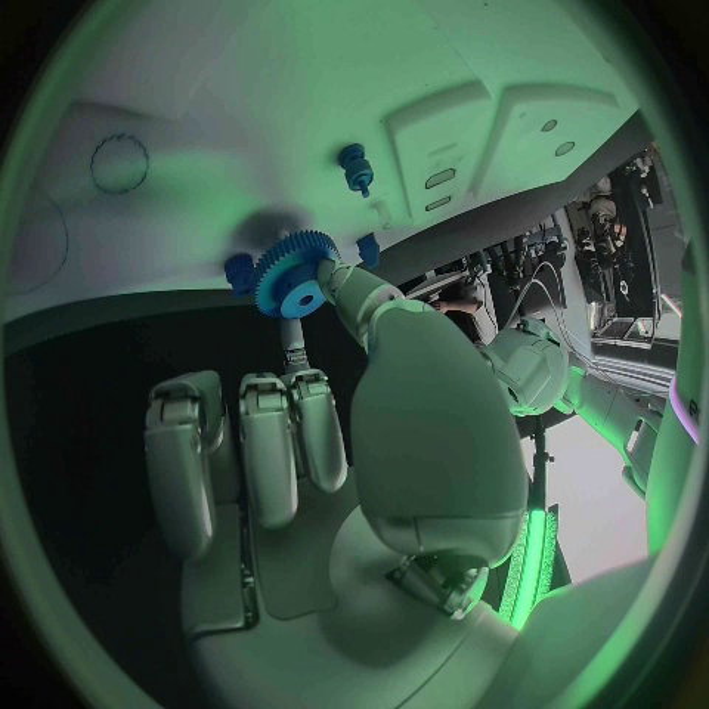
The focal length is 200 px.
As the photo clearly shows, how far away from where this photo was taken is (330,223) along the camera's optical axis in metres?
0.138

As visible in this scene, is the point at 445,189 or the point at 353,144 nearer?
the point at 353,144

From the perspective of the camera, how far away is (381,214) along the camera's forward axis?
5.30 inches

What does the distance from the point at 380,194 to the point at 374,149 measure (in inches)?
1.66

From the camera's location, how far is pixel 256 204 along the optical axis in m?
0.088

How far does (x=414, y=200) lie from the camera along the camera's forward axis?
0.128 m

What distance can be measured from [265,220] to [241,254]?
33 millimetres

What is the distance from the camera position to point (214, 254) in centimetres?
10.6

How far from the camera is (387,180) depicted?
11.0 cm

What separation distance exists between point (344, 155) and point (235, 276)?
9.7 centimetres

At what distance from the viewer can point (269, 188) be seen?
82 millimetres

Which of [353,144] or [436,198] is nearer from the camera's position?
[353,144]

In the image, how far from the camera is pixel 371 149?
0.269ft

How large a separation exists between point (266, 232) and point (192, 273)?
5.9 cm

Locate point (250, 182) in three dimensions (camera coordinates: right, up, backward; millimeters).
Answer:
(-46, 65, -73)

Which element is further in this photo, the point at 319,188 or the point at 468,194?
the point at 468,194

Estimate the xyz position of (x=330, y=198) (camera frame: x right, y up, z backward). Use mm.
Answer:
(-12, 79, -111)

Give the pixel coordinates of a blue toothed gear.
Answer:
(294, 275)
